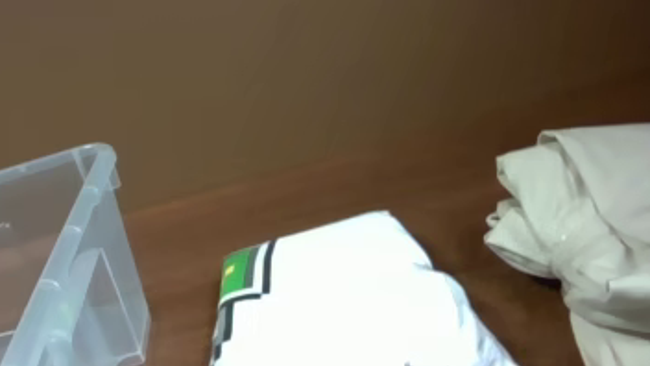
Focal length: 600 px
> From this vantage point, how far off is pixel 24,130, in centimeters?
55.4 centimeters
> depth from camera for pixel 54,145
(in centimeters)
56.7 centimeters
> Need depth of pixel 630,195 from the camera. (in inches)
14.0 inches
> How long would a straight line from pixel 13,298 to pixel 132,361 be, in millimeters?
125 millimeters
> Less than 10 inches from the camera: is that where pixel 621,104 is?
no
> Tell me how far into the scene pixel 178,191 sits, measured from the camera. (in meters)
0.617 meters
